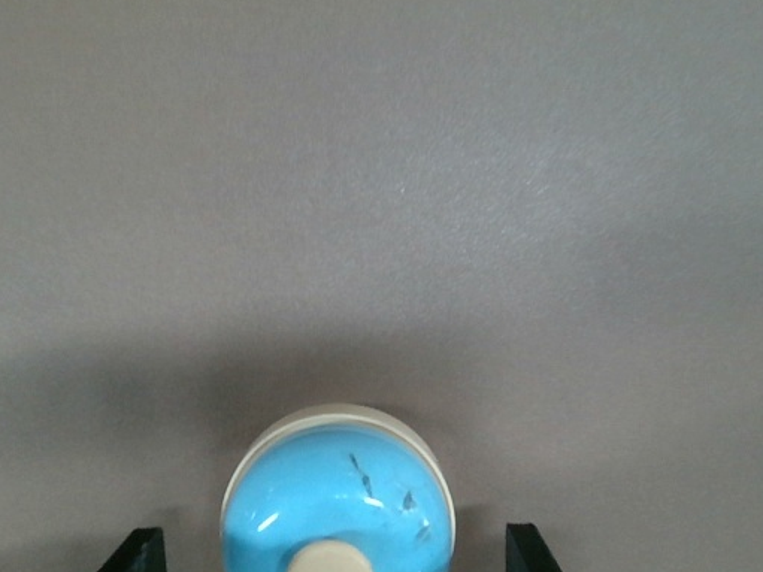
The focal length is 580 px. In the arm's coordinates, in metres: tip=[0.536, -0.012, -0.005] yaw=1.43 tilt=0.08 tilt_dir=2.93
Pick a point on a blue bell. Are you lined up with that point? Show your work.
Blue bell: at (339, 533)
Going straight down, the gripper lands at: (335, 536)
Offset right in the image ~ 0.003 m
Offset up in the image ~ 0.015 m
Image right, in the arm's axes = (cos(yaw), sin(yaw)) = (cos(1.43), sin(1.43)) = (0.140, 0.990)
Image up, in the arm's axes = (-sin(yaw), cos(yaw)) = (-0.990, 0.140)
Move = offset right * image right + offset up * image up = 0.003 * (0.140, 0.990) + 0.015 * (-0.990, 0.140) = (-0.014, 0.005) m
Target = tip + move = (0.536, -0.012) + (-0.014, 0.005) = (0.522, -0.007) m
Distance to move = sqrt((-0.014)**2 + 0.005**2) = 0.015 m
Lined up (within 0.02 m)? 0.015 < 0.02, so yes
